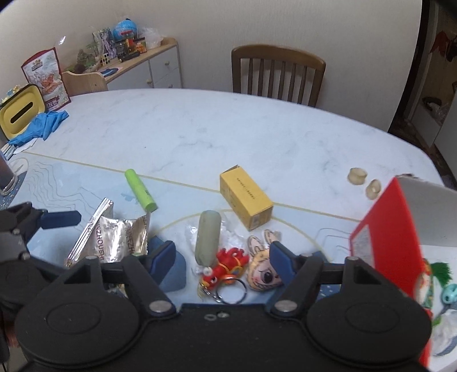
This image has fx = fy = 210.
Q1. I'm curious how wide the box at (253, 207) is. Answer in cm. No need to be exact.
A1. Roughly 4 cm.

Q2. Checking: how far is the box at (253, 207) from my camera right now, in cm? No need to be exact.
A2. About 22 cm from the camera.

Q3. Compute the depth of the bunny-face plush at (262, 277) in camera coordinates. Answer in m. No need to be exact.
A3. Estimated at 0.18 m.

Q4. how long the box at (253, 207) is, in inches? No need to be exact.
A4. It measures roughly 3 in.

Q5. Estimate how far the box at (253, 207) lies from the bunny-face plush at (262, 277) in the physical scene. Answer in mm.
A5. Approximately 75 mm.

